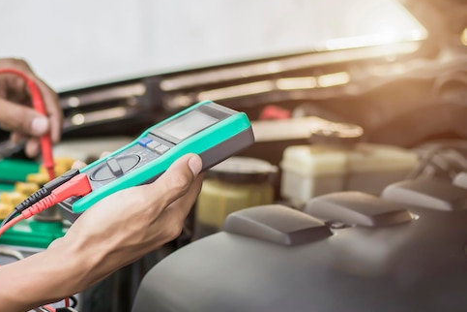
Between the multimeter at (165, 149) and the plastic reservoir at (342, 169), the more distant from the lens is the plastic reservoir.
